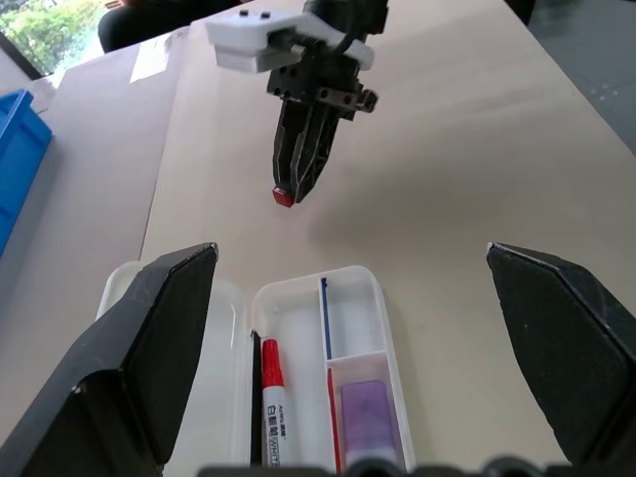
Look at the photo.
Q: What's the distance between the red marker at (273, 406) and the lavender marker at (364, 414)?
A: 5.4cm
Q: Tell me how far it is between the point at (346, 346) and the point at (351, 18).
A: 19.9cm
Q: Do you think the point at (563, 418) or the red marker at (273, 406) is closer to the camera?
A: the point at (563, 418)
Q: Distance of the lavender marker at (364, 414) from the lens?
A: 21.5cm
